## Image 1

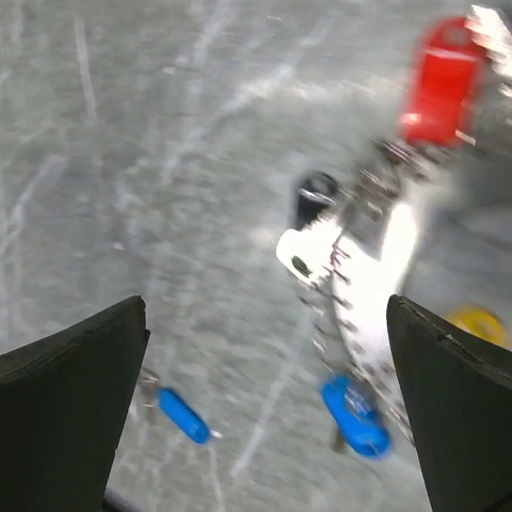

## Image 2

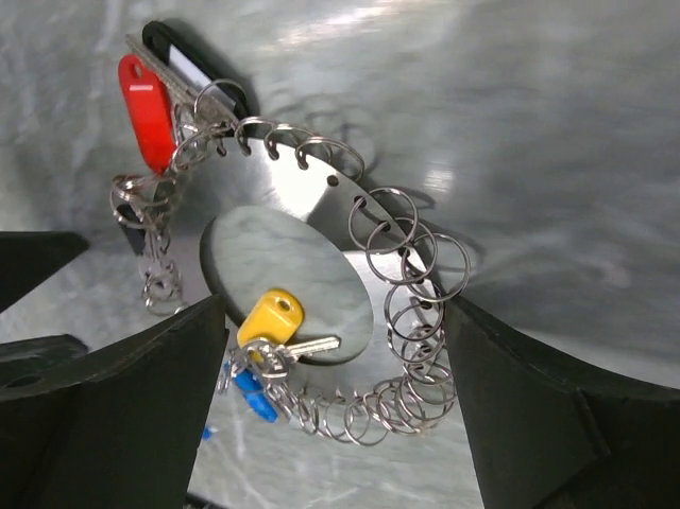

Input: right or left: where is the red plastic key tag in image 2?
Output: Left.
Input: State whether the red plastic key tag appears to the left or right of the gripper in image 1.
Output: Right.
